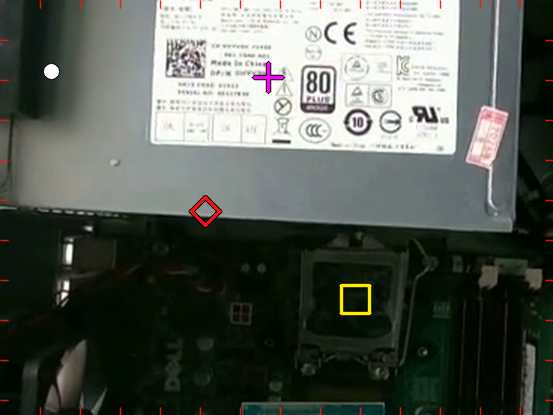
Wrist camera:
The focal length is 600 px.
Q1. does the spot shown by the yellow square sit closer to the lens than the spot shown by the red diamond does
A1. nope

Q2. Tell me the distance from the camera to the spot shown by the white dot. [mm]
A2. approx. 153 mm

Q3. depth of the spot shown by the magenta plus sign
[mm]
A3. approx. 152 mm

